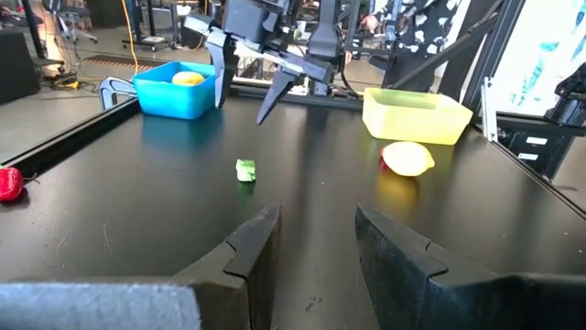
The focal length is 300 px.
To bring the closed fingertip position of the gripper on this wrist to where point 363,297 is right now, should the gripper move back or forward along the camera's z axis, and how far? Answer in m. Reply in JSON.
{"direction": "forward", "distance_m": 0.136}

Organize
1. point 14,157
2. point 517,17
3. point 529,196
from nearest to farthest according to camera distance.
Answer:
point 14,157, point 529,196, point 517,17

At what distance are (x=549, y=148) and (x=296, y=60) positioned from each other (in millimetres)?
730

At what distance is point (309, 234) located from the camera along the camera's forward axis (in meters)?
0.31

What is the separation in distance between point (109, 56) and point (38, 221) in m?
4.39

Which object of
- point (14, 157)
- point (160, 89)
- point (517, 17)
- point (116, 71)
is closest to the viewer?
point (14, 157)

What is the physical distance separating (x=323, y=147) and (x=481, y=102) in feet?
1.40

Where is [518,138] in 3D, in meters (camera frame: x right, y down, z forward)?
(0.538, -0.069, 0.706)

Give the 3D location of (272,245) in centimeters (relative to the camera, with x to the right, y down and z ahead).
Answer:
(-0.6, 2.1, 8.0)

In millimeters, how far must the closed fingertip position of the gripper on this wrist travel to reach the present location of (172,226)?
233

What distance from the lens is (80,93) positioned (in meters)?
2.86

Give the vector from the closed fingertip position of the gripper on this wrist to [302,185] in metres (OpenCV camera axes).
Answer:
(0.000, 0.004, 0.278)

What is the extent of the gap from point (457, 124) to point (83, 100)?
316.5 cm

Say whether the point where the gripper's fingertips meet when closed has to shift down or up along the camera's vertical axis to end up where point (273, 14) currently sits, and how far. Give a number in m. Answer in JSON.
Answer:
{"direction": "up", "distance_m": 0.165}

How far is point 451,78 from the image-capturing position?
2.289 ft

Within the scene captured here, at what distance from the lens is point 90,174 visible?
0.36 m

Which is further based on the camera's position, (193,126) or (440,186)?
(193,126)

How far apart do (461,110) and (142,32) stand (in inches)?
198.03

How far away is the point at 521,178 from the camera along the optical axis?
46.6cm

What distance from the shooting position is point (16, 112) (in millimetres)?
2346

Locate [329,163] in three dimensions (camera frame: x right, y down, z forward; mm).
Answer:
(51, -6, 446)

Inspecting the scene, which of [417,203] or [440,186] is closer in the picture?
[417,203]

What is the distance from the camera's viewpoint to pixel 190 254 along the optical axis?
0.27m

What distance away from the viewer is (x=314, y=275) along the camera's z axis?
0.26 m

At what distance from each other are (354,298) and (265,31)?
0.26 meters

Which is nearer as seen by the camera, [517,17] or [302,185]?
[302,185]

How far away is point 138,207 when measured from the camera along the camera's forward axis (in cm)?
31.7
